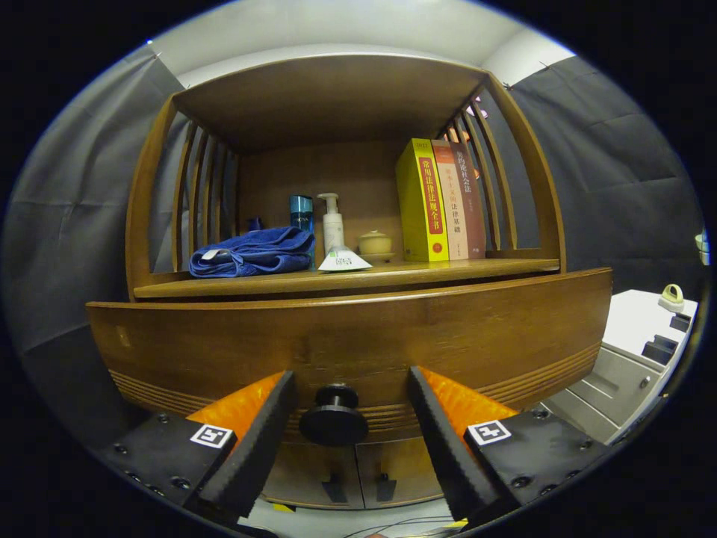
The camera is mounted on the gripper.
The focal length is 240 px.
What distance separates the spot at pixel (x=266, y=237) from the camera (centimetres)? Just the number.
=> 37.1
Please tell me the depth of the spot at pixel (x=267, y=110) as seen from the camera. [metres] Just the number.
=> 0.369
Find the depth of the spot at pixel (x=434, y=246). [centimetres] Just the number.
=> 41.0
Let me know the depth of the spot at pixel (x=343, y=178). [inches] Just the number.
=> 22.3
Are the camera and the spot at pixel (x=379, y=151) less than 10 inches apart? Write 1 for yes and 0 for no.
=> 0
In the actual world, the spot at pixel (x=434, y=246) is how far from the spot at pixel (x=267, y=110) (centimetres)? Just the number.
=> 45.4
